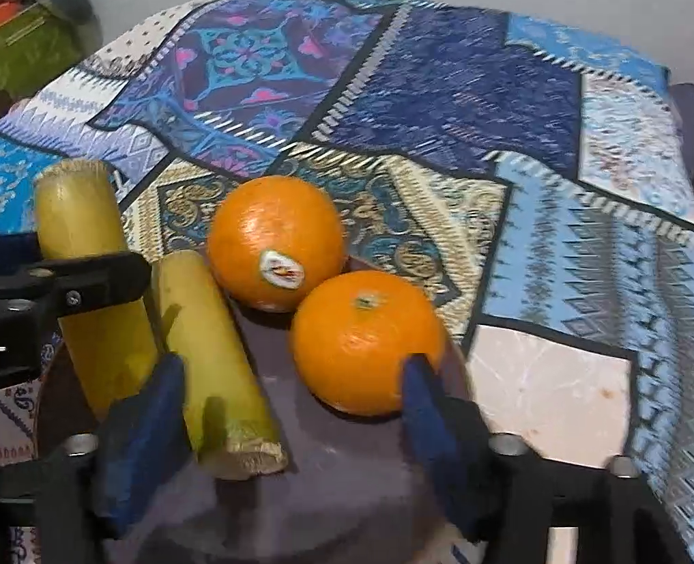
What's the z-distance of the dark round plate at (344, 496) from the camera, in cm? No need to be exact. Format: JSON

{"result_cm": 15}

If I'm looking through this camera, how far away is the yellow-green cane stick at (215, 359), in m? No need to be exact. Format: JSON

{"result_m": 0.15}

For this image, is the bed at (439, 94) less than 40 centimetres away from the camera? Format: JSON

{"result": true}

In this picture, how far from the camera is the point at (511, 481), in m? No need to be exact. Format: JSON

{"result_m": 0.07}

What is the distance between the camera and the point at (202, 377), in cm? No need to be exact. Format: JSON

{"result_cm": 15}

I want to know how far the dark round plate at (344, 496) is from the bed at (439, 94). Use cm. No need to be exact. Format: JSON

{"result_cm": 30}

